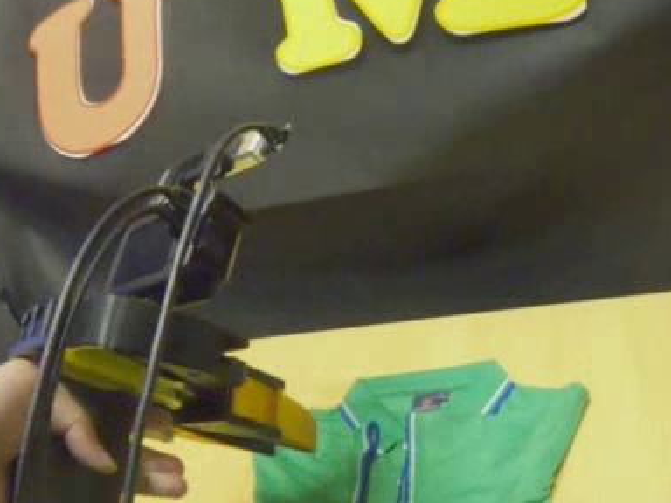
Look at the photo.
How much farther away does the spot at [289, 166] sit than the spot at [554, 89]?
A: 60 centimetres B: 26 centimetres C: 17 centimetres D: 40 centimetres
C
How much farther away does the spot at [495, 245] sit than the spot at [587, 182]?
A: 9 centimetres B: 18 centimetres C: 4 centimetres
A
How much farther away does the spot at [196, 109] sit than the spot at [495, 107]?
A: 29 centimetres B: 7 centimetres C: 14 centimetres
C
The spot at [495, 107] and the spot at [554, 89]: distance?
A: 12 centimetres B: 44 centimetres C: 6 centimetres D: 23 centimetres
C
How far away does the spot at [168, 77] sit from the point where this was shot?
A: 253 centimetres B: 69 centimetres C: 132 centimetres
B
